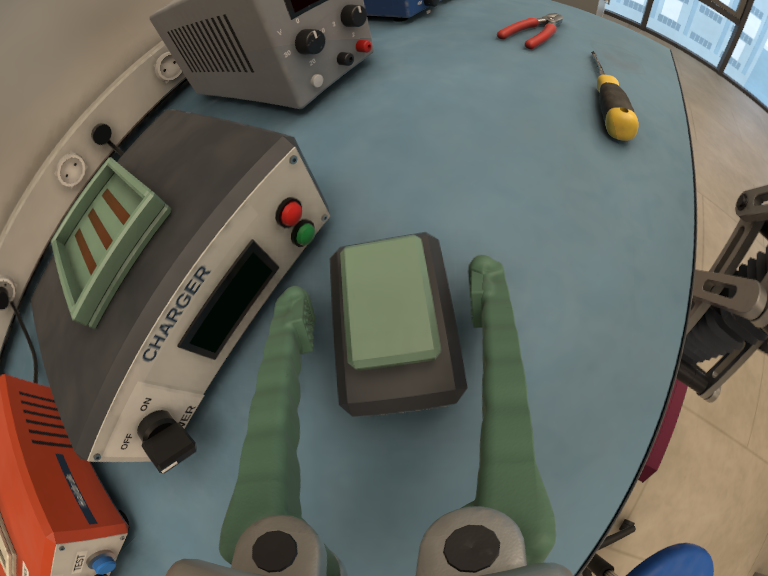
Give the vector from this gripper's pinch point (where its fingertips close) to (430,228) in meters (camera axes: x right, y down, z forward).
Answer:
(0.028, -0.042, 0.036)

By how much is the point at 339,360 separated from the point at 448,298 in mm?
60

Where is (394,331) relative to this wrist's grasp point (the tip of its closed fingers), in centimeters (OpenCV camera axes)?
(0.2, 1.6, -4.1)

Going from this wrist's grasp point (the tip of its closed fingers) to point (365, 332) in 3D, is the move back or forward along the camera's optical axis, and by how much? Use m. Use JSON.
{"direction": "back", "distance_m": 0.039}

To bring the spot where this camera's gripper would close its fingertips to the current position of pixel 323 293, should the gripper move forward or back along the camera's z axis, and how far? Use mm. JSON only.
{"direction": "forward", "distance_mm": 29}

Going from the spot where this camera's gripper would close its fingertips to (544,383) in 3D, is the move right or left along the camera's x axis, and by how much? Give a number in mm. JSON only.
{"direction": "right", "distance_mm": 89}

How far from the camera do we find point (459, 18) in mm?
347

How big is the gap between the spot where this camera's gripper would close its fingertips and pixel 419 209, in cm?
7.4

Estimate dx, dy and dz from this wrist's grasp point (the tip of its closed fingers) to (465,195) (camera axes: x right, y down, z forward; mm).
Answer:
(55, -68, 42)

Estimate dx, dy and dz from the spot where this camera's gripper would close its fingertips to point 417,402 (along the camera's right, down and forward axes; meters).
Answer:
(0.012, 0.049, -0.040)

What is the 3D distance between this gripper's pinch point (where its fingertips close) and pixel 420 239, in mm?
37

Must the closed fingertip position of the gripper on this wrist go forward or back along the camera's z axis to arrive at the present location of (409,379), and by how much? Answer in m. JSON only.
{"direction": "back", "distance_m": 0.038}

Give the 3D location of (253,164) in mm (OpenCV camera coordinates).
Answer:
(-65, -61, 141)

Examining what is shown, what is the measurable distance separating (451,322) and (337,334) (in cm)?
5.5

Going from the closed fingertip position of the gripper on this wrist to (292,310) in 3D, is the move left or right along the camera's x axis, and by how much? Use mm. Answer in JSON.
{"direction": "left", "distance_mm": 47}

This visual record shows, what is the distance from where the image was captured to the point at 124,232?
11.9cm

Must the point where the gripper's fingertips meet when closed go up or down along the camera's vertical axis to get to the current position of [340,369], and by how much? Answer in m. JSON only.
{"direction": "down", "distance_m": 0.036}

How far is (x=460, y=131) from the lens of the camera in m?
0.24

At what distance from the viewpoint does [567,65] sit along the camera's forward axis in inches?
10.74

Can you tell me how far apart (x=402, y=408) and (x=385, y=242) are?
0.08 metres
